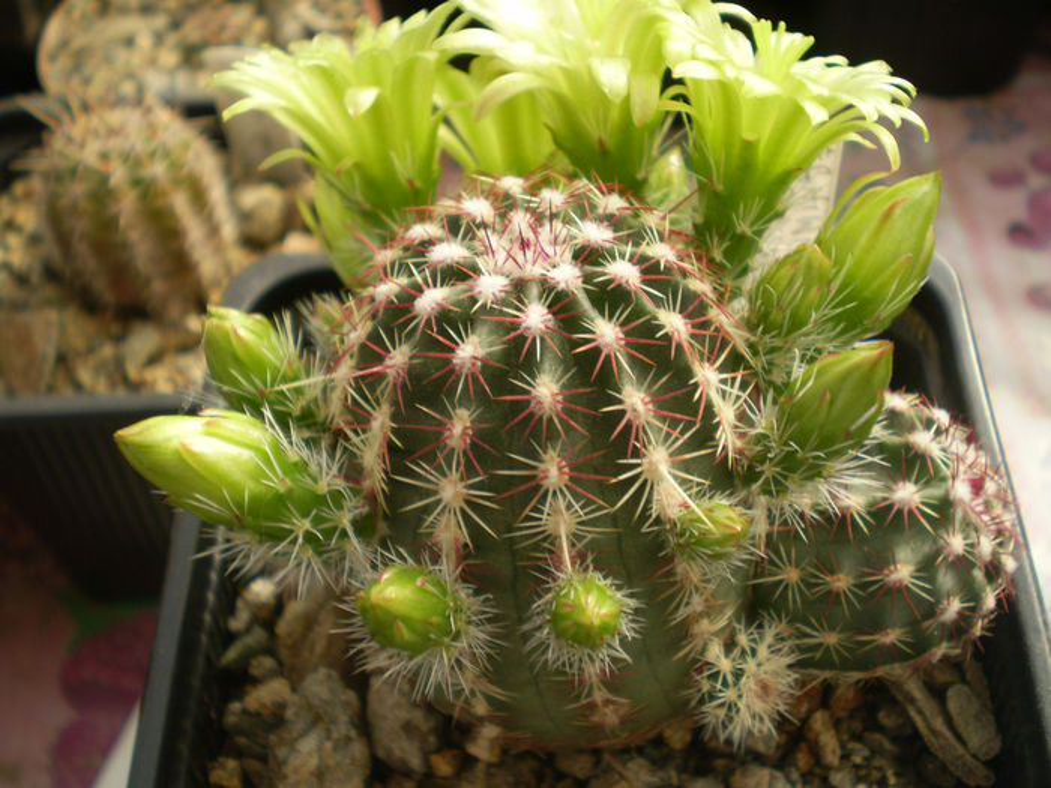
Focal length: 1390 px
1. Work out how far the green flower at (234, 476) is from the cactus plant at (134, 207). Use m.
Measured in 3D, the distance from the green flower at (234, 476) to the cactus plant at (134, 207) is 0.098 meters.
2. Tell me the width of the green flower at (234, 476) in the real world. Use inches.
In reality, the green flower at (234, 476) is 0.4 inches wide.
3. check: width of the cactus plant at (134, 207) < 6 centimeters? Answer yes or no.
Yes
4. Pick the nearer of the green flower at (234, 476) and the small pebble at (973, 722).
The nearer to the camera, of the green flower at (234, 476) and the small pebble at (973, 722), is the green flower.
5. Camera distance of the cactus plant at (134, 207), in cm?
The cactus plant at (134, 207) lies at roughly 20.7 centimeters from the camera.
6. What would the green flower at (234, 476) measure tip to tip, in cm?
The longest side of the green flower at (234, 476) is approximately 2.1 centimeters.
